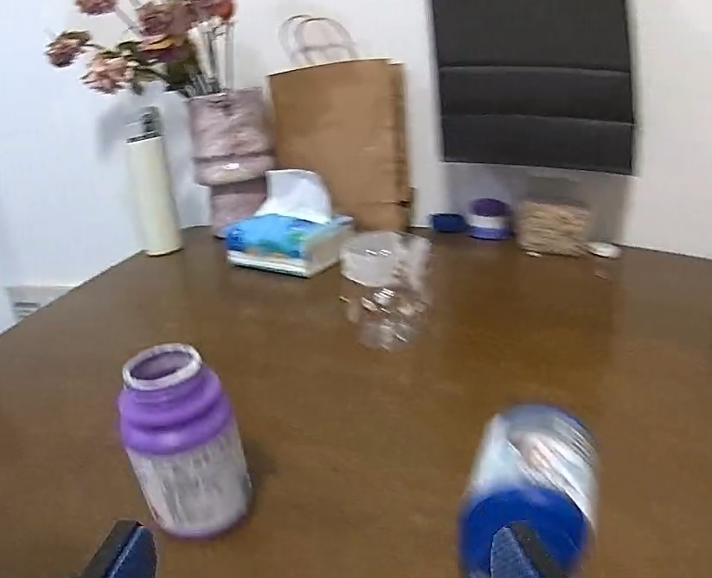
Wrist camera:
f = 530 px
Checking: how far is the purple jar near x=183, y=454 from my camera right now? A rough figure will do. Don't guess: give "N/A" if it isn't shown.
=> 0.24 metres.
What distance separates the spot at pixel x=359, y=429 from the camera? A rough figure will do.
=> 0.35 metres.
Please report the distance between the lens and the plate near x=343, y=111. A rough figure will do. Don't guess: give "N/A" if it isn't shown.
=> N/A
